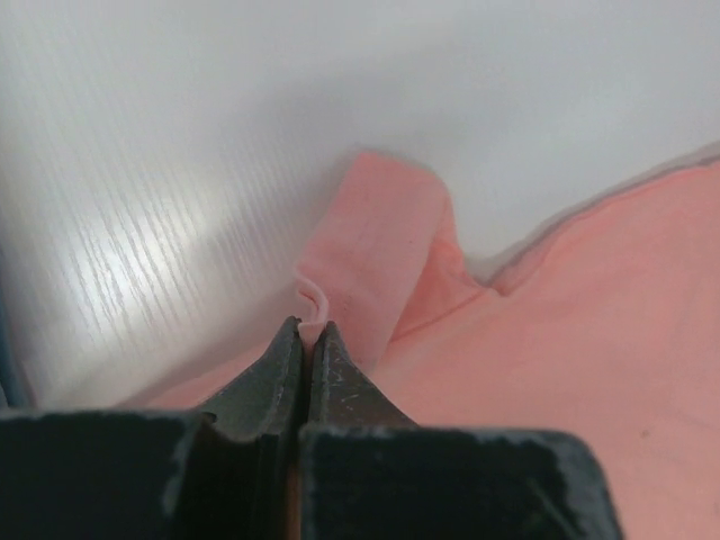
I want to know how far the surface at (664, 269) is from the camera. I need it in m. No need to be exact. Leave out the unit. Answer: 0.27
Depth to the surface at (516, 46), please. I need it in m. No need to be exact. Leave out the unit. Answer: 0.24
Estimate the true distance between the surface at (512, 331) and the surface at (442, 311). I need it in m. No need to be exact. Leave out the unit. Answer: 0.04
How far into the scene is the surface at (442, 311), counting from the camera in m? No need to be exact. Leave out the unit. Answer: 0.24
